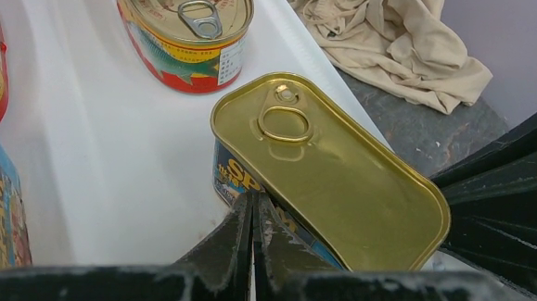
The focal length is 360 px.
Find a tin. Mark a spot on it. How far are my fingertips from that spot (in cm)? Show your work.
Where the fingertips would meet: pixel (252, 198), depth ≈ 14.9 cm
Tin: pixel (377, 214), depth ≈ 13.4 cm
Ahead = object depth - fingertip depth = 13.4 - 14.9 = -1.5 cm
Right of the fingertips ≈ 4.6 cm
Down from the fingertips ≈ 0.4 cm
Distance = √(ahead² + right² + down²) = √((-1.5)² + 4.6² + 0.4²) = 4.9 cm
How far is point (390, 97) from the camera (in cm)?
68.9
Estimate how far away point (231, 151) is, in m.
0.143
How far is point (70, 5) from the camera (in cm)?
23.9
